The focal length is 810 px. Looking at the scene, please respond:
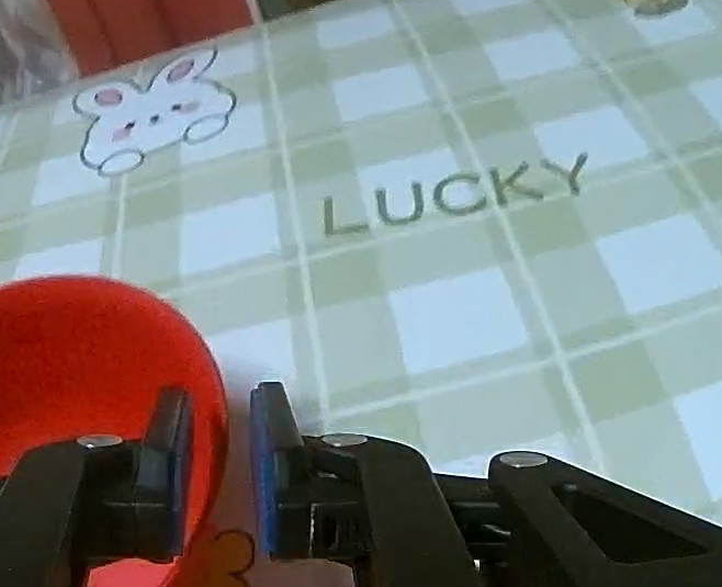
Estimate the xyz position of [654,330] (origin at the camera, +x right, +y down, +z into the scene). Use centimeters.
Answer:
(8.3, 1.2, 22.3)

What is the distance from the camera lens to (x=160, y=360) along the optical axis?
0.186m

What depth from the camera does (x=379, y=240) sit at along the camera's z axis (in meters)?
0.269

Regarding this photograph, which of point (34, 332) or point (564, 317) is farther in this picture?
point (564, 317)

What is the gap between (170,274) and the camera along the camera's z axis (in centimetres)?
27.7

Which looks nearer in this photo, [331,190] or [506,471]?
[506,471]

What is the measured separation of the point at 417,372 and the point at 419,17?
0.204 m

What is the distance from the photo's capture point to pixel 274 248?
27.6 centimetres

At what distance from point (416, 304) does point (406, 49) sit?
14.9 centimetres

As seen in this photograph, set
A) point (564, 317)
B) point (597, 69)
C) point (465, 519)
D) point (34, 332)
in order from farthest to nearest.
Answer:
point (597, 69) > point (564, 317) > point (34, 332) > point (465, 519)

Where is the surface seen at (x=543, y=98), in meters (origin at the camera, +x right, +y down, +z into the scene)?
(0.071, -0.073, 0.305)

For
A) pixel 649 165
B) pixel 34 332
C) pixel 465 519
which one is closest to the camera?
pixel 465 519

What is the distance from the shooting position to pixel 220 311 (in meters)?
0.261

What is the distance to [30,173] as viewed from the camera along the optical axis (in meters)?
0.339

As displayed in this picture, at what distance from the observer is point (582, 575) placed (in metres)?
0.069

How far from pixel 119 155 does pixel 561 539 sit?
0.297 m

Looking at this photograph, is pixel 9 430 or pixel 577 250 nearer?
pixel 9 430

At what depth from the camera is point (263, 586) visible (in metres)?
0.177

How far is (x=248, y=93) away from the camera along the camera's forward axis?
0.349 metres

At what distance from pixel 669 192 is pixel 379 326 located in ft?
0.346

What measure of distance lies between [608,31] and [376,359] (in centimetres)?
18.8

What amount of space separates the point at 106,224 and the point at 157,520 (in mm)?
230

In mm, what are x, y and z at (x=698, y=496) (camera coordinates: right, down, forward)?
(84, 50, 187)
